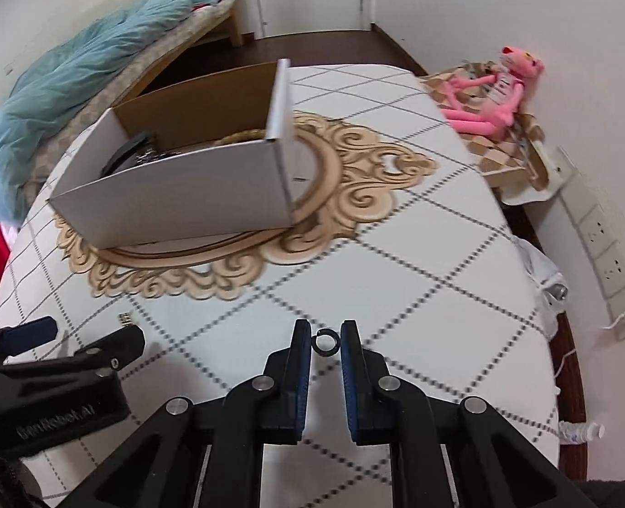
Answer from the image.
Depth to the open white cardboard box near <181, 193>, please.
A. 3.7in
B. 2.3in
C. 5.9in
C
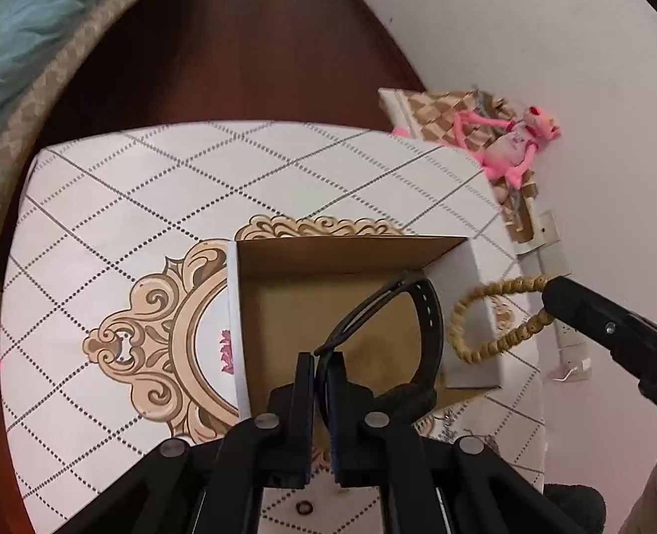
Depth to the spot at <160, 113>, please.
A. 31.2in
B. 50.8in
A
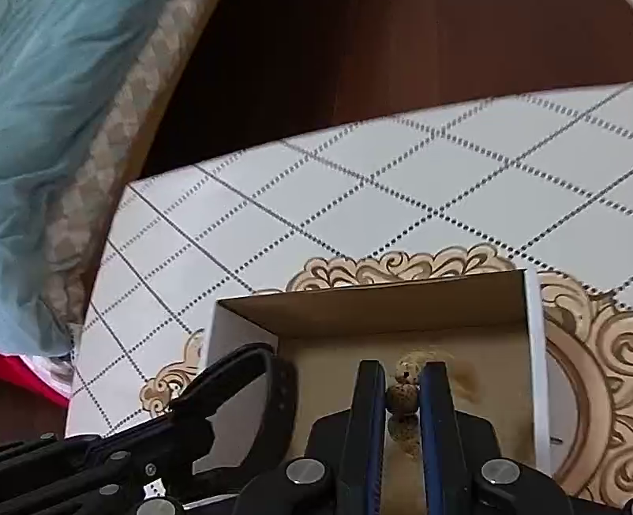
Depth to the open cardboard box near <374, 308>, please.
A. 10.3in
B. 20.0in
A
